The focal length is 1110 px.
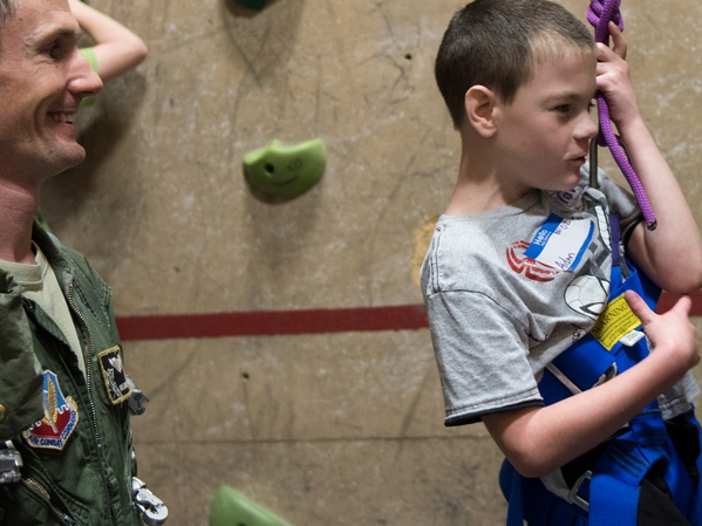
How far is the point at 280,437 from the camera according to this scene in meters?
2.68

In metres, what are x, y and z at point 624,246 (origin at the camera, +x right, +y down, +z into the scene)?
(0.39, -0.02, 1.60)

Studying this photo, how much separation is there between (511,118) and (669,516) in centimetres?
54

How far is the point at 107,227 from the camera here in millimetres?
2783

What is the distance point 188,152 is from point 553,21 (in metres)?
1.44

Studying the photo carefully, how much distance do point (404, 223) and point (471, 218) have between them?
1153mm

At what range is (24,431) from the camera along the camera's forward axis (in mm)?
1246

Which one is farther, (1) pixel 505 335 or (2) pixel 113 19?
(2) pixel 113 19

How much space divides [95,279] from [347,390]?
3.62ft

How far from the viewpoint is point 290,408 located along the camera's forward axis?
2675 mm

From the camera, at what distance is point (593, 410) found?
134cm

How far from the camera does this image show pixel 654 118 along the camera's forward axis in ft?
8.34

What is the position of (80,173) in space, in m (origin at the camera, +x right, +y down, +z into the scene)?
(-0.69, -0.23, 2.80)

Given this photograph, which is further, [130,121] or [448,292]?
[130,121]

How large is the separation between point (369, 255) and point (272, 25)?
0.62m

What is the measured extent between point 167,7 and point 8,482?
5.92 feet

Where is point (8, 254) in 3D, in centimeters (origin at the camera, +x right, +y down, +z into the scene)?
(-44, -1, 141)

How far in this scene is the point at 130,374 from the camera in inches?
109

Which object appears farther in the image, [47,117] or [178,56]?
[178,56]

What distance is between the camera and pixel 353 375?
2649 mm

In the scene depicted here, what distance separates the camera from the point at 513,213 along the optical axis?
4.89 ft
